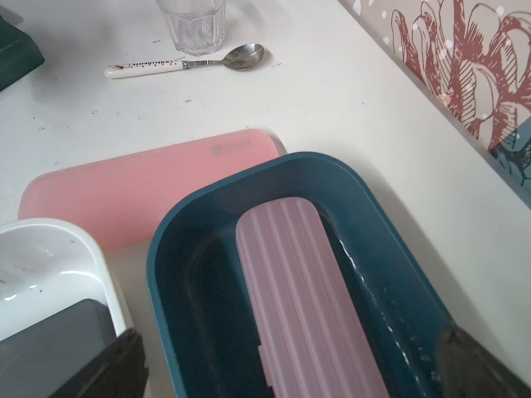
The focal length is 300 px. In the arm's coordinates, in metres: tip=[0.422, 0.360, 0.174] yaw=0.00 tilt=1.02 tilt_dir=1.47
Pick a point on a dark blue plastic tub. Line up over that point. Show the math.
Dark blue plastic tub: pixel (206, 322)
Where the gripper would land: (260, 357)
Error right in the image ≈ -0.041 m
Error up in the image ≈ 0.021 m
Image right, in the arm's axes = (cos(yaw), sin(yaw)) = (cos(0.00), sin(0.00)) = (1.000, 0.000)
Image up, in the arm's axes = (-sin(yaw), cos(yaw)) = (0.000, 1.000)
Move = error right × image right + error up × image up = -0.041 × (1.000, 0.000) + 0.021 × (0.000, 1.000) = (-0.041, 0.021) m
Target = tip + move = (0.422, 0.360) + (-0.041, 0.021) = (0.381, 0.381) m
Distance to move = √((-0.041)² + 0.021²) = 0.046 m
Already lined up (within 0.02 m)? 0.046 ≥ 0.02, so no
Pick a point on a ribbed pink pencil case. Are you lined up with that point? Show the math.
Ribbed pink pencil case: pixel (323, 377)
Where the gripper would land: (260, 357)
Error right in the image ≈ 0.043 m
Error up in the image ≈ -0.011 m
Image right, in the arm's axes = (cos(yaw), sin(yaw)) = (cos(0.00), sin(0.00)) = (1.000, 0.000)
Image up, in the arm's axes = (-sin(yaw), cos(yaw)) = (0.000, 1.000)
Move = error right × image right + error up × image up = 0.043 × (1.000, 0.000) + (-0.011) × (0.000, 1.000) = (0.043, -0.011) m
Target = tip + move = (0.422, 0.360) + (0.043, -0.011) = (0.465, 0.349) m
Distance to move = √(0.043² + (-0.011)²) = 0.044 m
Lined up (within 0.02 m)? 0.044 ≥ 0.02, so no
